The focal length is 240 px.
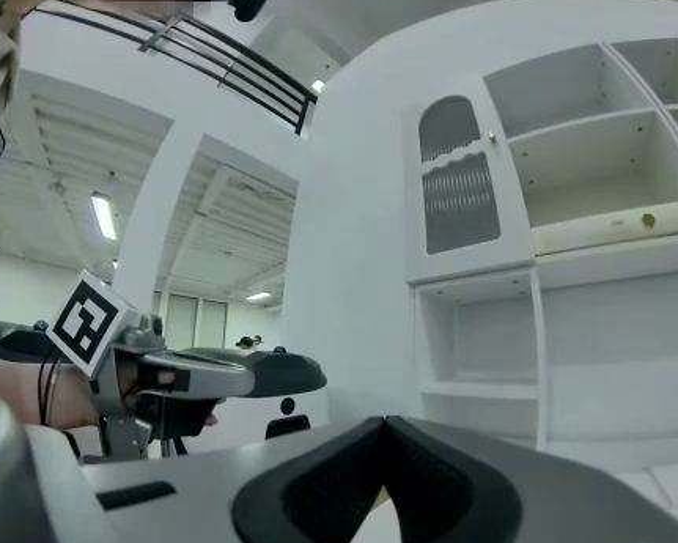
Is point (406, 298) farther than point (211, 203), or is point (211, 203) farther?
point (211, 203)

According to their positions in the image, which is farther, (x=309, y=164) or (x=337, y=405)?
(x=309, y=164)

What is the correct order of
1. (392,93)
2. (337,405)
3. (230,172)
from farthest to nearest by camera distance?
(230,172) → (392,93) → (337,405)

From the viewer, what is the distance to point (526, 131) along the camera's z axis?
0.616 m

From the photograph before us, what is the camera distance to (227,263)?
4.210 metres

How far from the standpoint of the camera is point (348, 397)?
0.954 meters

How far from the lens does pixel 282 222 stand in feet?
9.602

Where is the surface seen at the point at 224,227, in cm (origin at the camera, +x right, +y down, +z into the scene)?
(-150.2, -58.9, 306.8)

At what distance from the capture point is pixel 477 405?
0.545m

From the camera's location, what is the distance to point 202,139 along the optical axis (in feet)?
4.816

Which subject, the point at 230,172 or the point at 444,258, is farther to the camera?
the point at 230,172

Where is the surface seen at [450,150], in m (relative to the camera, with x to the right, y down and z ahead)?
(0.283, -0.332, 0.563)

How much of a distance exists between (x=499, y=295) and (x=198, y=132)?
1865 millimetres

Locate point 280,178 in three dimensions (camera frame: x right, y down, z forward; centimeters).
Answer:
(-46.9, -73.5, 187.5)

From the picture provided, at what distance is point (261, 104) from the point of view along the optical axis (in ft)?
6.559

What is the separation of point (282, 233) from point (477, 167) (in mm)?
2906

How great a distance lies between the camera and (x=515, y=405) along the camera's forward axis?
0.468 m

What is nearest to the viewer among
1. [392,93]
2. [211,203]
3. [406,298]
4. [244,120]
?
[406,298]

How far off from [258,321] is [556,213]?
6794 mm

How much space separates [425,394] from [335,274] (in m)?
0.816

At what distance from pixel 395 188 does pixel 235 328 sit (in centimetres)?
625.2

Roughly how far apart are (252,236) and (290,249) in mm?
1834

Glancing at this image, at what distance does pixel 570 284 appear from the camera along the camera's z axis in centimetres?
42.9
